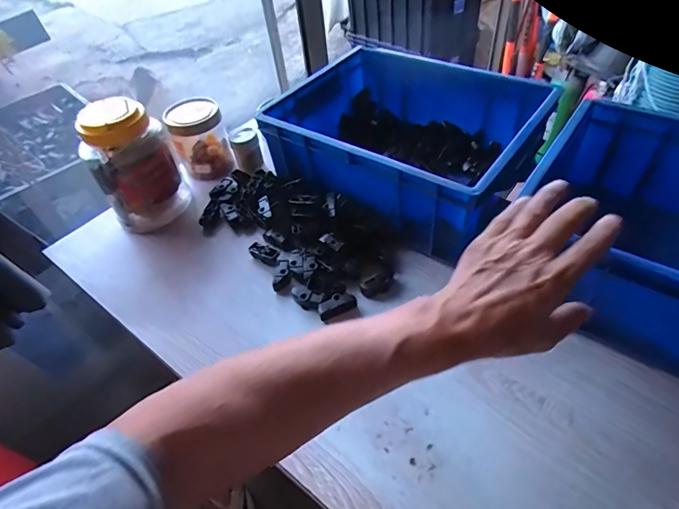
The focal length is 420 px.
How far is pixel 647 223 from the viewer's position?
1.927 feet

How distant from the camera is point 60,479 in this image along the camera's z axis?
0.726 ft

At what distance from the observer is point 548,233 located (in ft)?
1.088

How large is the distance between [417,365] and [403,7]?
6.845ft

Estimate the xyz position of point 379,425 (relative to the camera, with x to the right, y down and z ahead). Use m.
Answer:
(0.039, 0.167, 0.405)

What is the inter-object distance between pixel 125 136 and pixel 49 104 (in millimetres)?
1080

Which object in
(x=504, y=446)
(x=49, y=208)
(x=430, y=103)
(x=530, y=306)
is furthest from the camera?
(x=49, y=208)

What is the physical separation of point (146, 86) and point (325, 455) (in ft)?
4.189

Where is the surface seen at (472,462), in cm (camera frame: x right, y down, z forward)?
(12.0, 18.7, 37.5)

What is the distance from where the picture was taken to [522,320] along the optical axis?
0.311 metres

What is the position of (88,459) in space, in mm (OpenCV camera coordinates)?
(-139, 114, 231)

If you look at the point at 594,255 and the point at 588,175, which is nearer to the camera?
the point at 594,255

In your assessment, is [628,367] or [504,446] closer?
[504,446]

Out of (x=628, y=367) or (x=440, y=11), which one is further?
(x=440, y=11)

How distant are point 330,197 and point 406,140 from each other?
0.690 ft

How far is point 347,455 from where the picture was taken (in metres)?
0.390

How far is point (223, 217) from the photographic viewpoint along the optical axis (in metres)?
0.623

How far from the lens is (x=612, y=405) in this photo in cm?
40.7

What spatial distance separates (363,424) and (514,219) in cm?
24.0

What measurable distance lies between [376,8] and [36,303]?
2.051 meters

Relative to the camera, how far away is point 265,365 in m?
0.292

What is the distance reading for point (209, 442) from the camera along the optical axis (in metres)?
0.268

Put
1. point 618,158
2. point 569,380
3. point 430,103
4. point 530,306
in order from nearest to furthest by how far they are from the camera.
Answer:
point 530,306 → point 569,380 → point 618,158 → point 430,103
